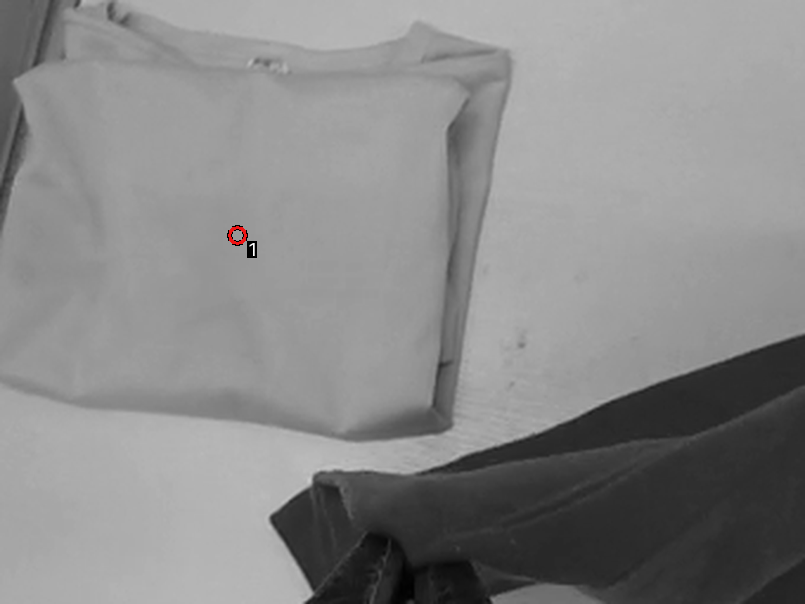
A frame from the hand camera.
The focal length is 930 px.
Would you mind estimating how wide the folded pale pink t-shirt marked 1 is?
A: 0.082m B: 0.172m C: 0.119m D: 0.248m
D: 0.248m
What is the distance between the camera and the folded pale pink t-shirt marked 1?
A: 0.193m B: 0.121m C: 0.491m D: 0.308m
C: 0.491m
